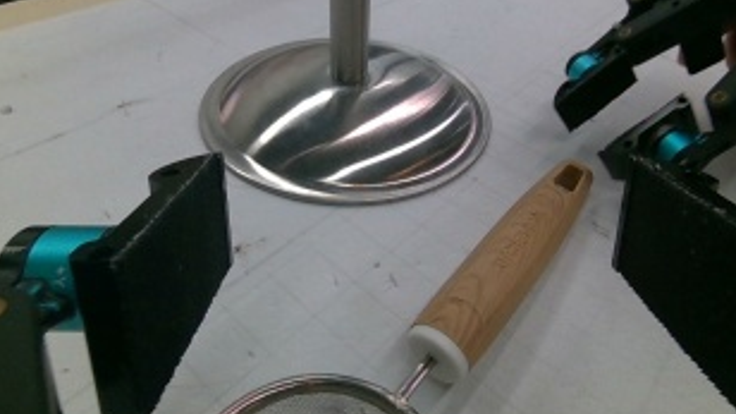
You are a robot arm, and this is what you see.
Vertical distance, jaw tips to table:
7.7 cm.
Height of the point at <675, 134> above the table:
3.6 cm.
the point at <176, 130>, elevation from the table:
0.0 cm.
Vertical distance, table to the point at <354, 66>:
2.7 cm.
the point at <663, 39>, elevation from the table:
5.5 cm.
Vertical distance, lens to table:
15.4 cm.
